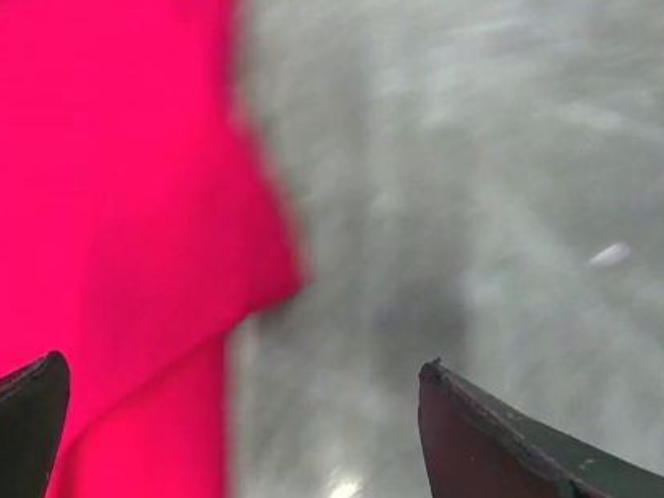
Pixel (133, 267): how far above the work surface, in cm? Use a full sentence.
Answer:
Relative to the work surface, the height of pixel (133, 267) is 1.5 centimetres.
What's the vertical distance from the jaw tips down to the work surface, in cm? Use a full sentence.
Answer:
The fingertips are 9.6 centimetres off the work surface.
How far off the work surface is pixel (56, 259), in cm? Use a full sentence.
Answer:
Pixel (56, 259) is 1.6 centimetres above the work surface.
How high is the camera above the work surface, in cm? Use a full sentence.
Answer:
The camera is 23.8 centimetres above the work surface.
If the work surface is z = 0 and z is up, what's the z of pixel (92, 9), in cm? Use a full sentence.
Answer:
Pixel (92, 9) is 1.9 centimetres above the work surface.
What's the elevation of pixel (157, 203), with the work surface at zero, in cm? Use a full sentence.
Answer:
Measured up from the work surface, pixel (157, 203) is at 1.6 centimetres.
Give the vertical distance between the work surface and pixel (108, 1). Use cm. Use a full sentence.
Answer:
Measured up from the work surface, pixel (108, 1) is at 1.9 centimetres.
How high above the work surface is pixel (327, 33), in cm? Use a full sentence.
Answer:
Pixel (327, 33) is 0.0 centimetres above the work surface.
